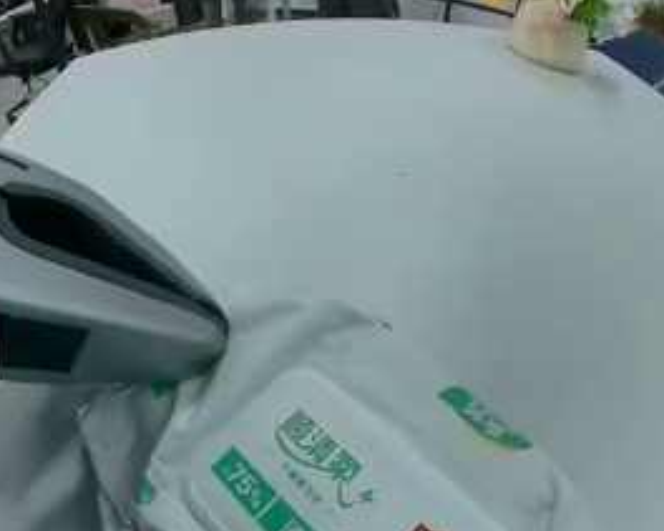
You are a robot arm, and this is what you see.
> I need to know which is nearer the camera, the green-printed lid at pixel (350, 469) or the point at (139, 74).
The green-printed lid at pixel (350, 469).
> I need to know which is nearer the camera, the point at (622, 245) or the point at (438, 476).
The point at (438, 476).
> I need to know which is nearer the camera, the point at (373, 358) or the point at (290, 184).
The point at (373, 358).
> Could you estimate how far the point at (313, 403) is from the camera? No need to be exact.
122mm.
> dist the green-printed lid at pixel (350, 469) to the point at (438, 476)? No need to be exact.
29mm.
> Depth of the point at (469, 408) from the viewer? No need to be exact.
129mm.
